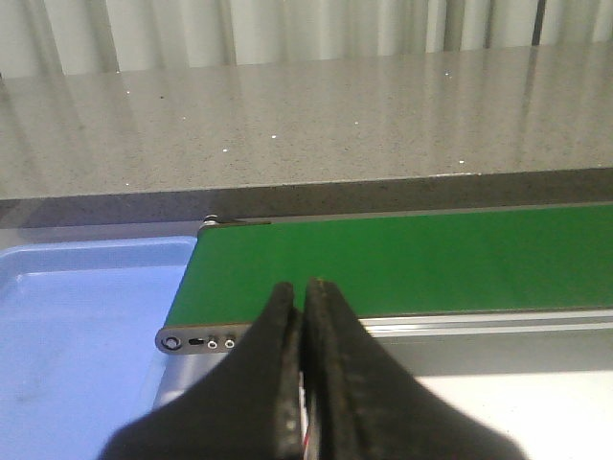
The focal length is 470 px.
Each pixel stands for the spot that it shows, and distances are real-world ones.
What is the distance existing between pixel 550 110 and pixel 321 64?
53.2 centimetres

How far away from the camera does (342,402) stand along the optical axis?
0.227ft

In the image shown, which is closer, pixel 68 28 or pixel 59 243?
pixel 59 243

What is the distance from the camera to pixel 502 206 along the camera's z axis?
21.36 inches

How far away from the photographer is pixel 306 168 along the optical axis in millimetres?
571

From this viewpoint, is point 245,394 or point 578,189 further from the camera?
point 578,189

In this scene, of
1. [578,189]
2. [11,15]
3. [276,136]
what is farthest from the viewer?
[11,15]

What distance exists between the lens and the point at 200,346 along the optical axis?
0.381 metres

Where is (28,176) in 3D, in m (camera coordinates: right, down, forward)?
(-0.357, -0.041, 0.606)

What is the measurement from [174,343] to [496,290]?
0.874 feet

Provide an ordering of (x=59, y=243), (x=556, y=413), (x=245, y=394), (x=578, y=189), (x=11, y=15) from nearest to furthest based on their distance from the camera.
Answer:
(x=245, y=394)
(x=556, y=413)
(x=578, y=189)
(x=59, y=243)
(x=11, y=15)

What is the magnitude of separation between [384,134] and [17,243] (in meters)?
0.492

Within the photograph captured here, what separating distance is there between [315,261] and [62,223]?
1.068ft

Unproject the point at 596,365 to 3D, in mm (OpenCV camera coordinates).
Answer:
(246, 133, 402)

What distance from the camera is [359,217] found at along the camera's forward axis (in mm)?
544

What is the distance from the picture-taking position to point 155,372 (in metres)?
0.393

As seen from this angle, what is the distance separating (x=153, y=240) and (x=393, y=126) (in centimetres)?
36.2

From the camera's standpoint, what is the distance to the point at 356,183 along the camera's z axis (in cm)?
53.3

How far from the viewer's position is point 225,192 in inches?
21.32

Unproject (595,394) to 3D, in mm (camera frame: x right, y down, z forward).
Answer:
(230, 148, 378)

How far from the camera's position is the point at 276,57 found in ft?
3.667

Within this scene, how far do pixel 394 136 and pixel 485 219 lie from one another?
0.205 m

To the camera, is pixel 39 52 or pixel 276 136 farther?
pixel 39 52
